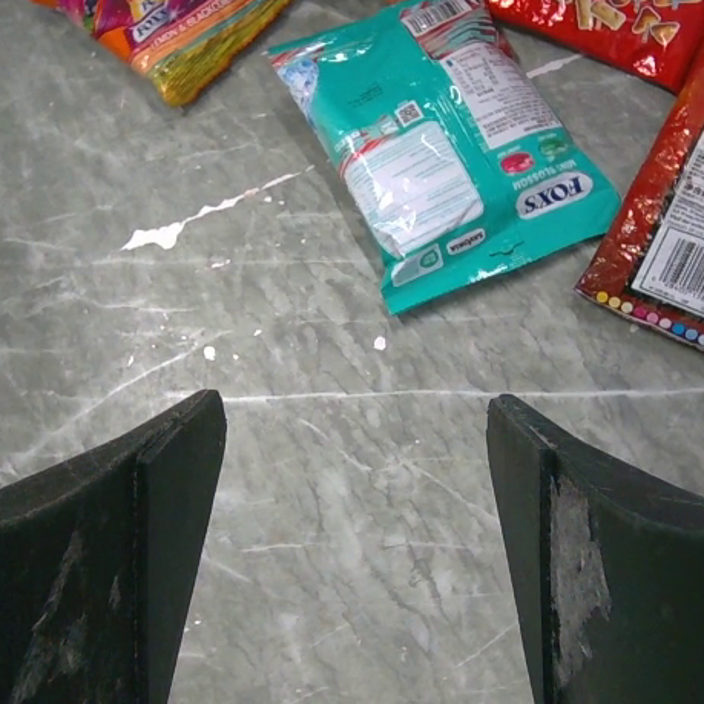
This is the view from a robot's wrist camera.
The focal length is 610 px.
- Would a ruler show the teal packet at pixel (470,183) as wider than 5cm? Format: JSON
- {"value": true}
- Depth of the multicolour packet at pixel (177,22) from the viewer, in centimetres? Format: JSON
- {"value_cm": 36}
